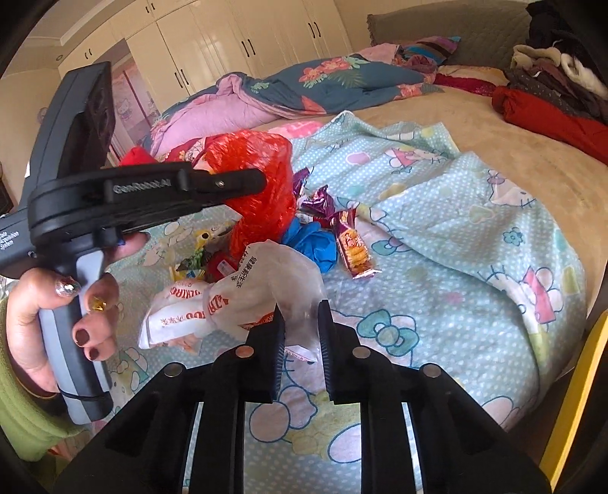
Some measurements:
I'd like the distance from the camera to the spot at column 376, row 338. Round it. Don't use digits.
Fifteen centimetres.
Which is closer to the camera if you compare the spot at column 228, row 184 and the spot at column 124, row 115?
The spot at column 228, row 184.
Depth-wise, the spot at column 185, row 114 or the spot at column 498, row 266: which comes first?
The spot at column 498, row 266.
